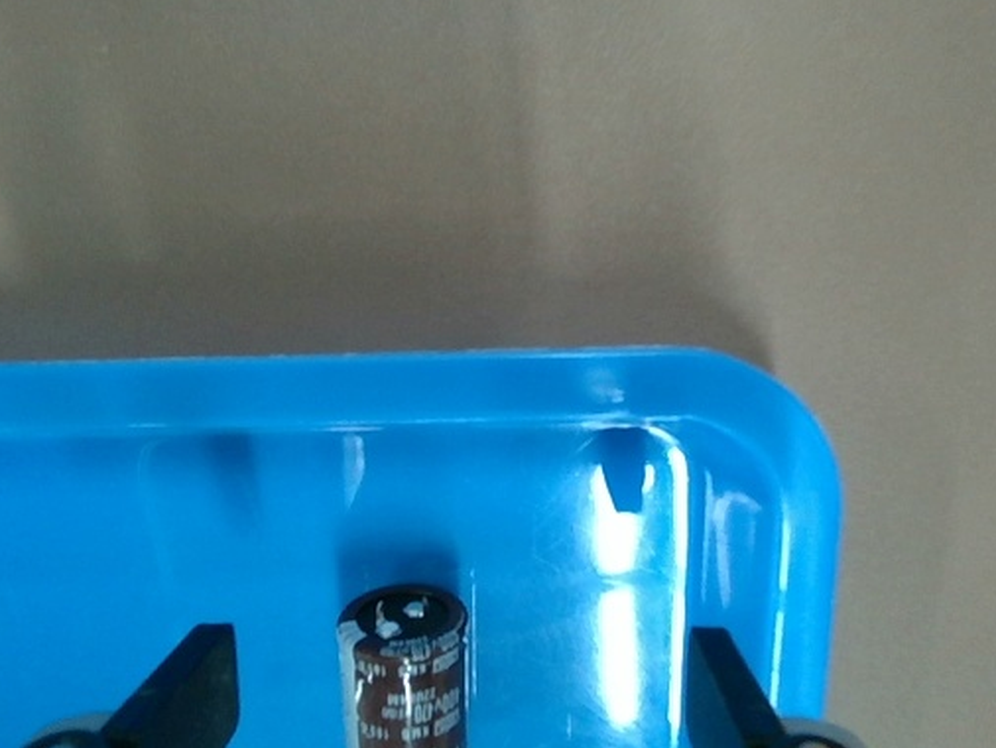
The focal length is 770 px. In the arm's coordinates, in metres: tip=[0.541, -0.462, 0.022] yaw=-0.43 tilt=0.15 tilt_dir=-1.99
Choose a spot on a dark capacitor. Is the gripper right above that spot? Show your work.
Dark capacitor: at (408, 703)
Spot straight below the gripper: (464, 648)
Offset right in the image ≈ -0.012 m
Offset up in the image ≈ -0.009 m
Image right, in the arm's axes = (cos(yaw), sin(yaw)) = (cos(-0.43), sin(-0.43)) = (0.909, -0.417)
Image up, in the arm's axes = (-sin(yaw), cos(yaw)) = (0.417, 0.909)
Move = offset right * image right + offset up * image up = -0.012 * (0.909, -0.417) + (-0.009) * (0.417, 0.909) = (-0.015, -0.003) m
New position = tip + move = (0.541, -0.462) + (-0.015, -0.003) = (0.526, -0.465) m
Length of the move = sqrt((-0.015)^2 + (-0.003)^2) = 0.015 m
Lined up (within 0.02 m)? 0.015 < 0.02, so yes
